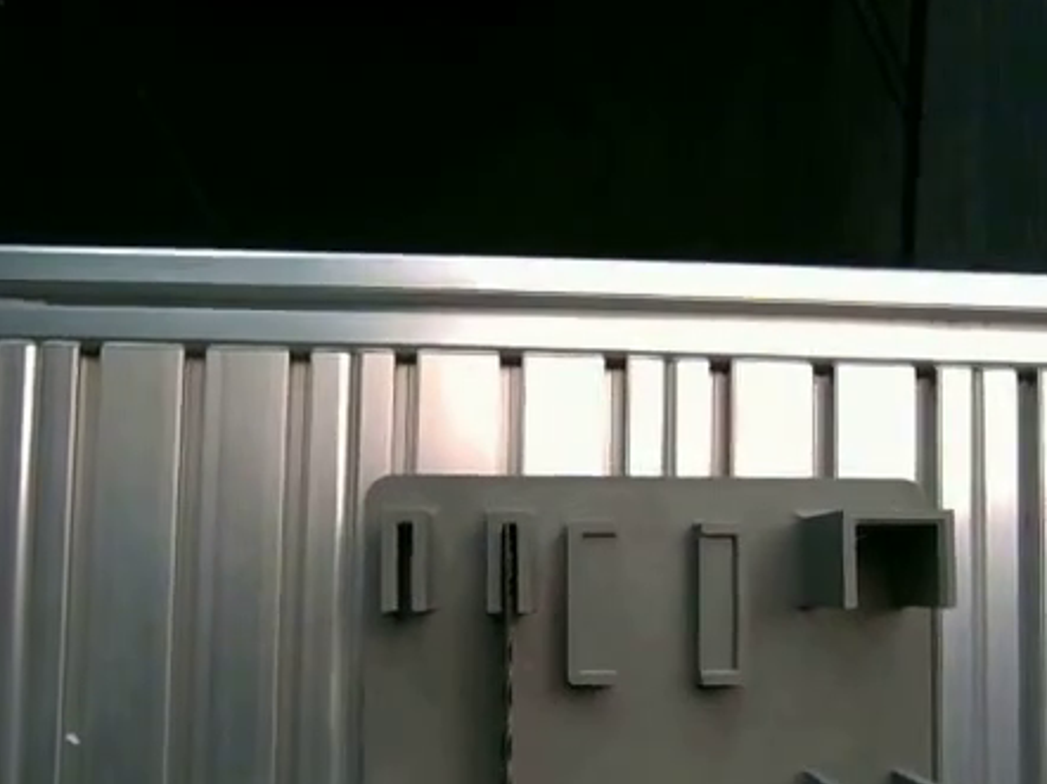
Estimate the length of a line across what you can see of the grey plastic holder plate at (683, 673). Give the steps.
Actual span ~ 20.7 cm
Opposite edges: (363, 776), (927, 776)
Span in pixels = 927 - 363 = 564 px
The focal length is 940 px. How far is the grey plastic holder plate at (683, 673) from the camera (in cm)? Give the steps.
Distance from the camera = focal length * actual span / span in pixels = 940 * 20.7 / 564 = 34.5 cm
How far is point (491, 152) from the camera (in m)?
1.175
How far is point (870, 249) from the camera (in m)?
1.169
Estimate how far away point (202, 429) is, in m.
0.352
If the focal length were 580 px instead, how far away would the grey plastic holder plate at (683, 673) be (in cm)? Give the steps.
Distance from the camera = focal length * actual span / span in pixels = 580 * 20.7 / 564 = 21.3 cm
